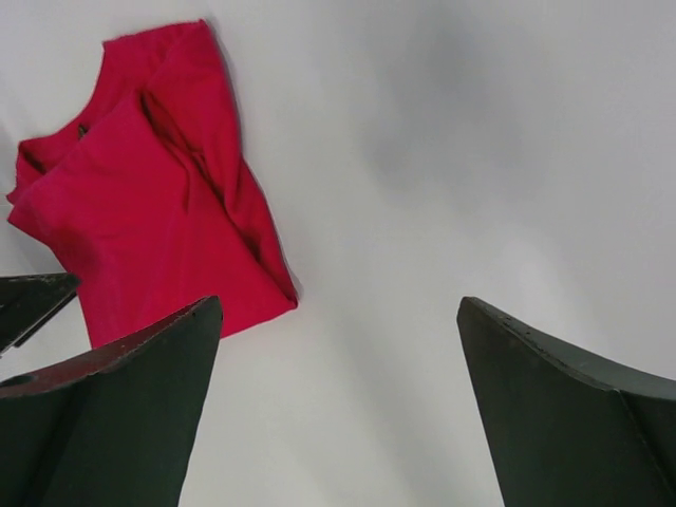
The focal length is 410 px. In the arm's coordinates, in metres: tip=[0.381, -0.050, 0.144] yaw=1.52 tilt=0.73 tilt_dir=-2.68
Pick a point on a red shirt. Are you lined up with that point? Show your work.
Red shirt: pixel (148, 201)
Spot straight below the gripper: (423, 233)
Gap right in the picture ≈ -0.207 m
Gap up in the picture ≈ 0.016 m
Picture right, in the arm's axes = (cos(yaw), sin(yaw)) = (cos(1.52), sin(1.52)) = (0.051, 0.999)
Picture up, in the arm's axes = (-sin(yaw), cos(yaw)) = (-0.999, 0.051)
Move = gap right * picture right + gap up * picture up = -0.207 * (0.051, 0.999) + 0.016 * (-0.999, 0.051) = (-0.027, -0.206) m
New position = tip + move = (0.381, -0.050) + (-0.027, -0.206) = (0.354, -0.256) m
Distance to move = sqrt((-0.027)^2 + (-0.206)^2) = 0.208 m
Lined up (within 0.02 m)? 0.208 >= 0.02, so no
